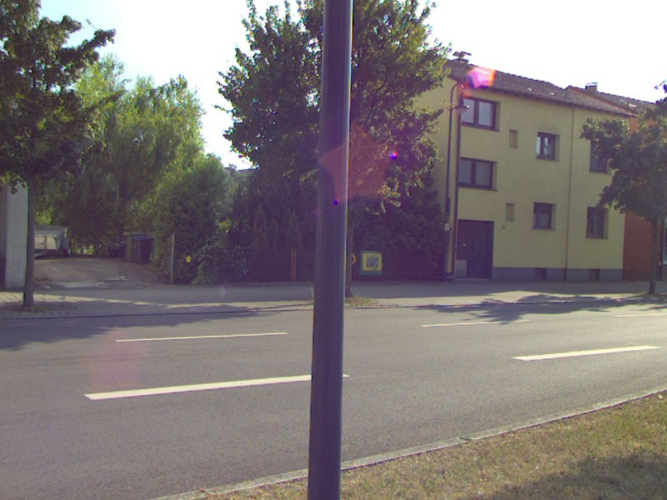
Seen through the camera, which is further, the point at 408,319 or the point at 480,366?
the point at 408,319

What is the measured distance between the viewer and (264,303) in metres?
15.6

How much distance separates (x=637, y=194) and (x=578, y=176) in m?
5.63

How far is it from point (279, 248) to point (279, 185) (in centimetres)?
598

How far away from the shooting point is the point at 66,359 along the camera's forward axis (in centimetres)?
808

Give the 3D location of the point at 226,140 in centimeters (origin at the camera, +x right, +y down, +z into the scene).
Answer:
(-267, -259, 1692)

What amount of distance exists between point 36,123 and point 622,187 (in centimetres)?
1979

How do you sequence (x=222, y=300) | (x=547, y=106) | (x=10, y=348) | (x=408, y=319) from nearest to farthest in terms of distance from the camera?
(x=10, y=348) < (x=408, y=319) < (x=222, y=300) < (x=547, y=106)

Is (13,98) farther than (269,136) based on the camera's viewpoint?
No

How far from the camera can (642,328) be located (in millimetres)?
13379

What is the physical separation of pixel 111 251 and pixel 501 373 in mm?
21817

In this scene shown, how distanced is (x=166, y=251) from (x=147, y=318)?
1058 cm

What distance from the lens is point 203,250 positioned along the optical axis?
2014 cm

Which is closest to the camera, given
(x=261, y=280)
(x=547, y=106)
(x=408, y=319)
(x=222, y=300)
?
(x=408, y=319)

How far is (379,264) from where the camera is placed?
970 inches

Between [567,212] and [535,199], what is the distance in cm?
179

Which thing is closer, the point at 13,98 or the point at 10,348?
the point at 10,348

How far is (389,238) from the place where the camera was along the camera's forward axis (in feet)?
82.8

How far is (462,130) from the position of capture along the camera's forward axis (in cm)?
2615

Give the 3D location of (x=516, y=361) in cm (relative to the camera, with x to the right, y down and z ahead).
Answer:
(228, 135, 898)

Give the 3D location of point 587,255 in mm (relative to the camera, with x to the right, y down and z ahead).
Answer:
(10807, 239, 30879)

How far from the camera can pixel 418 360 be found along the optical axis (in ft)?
29.2

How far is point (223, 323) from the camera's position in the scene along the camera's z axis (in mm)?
12017
